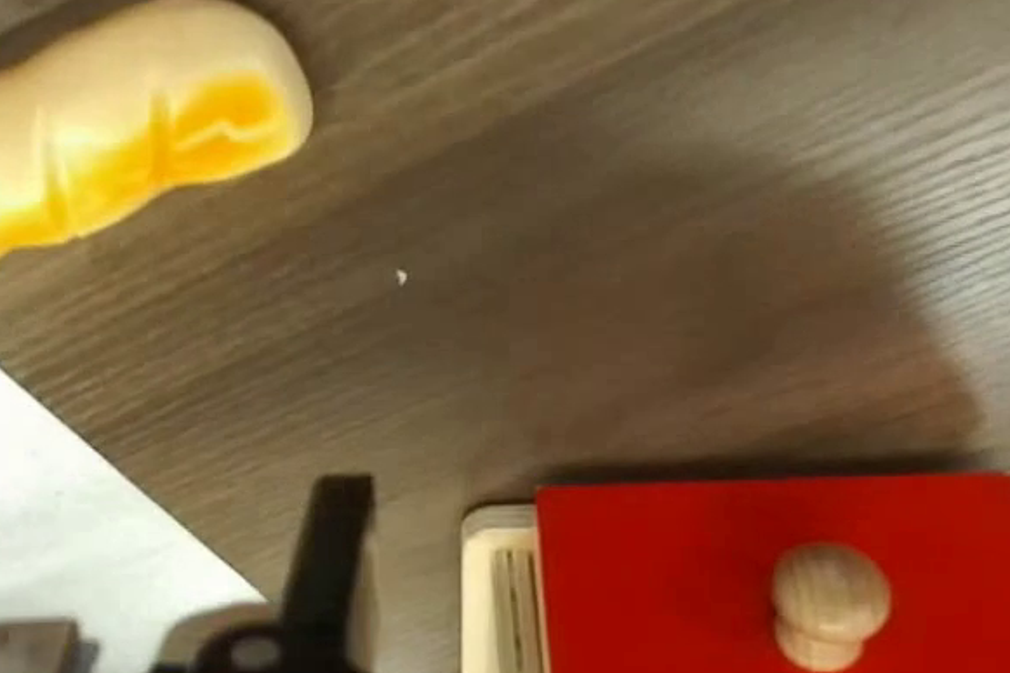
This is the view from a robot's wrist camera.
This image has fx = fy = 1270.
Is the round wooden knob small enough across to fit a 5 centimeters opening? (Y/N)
Y

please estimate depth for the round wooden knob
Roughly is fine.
27 centimeters

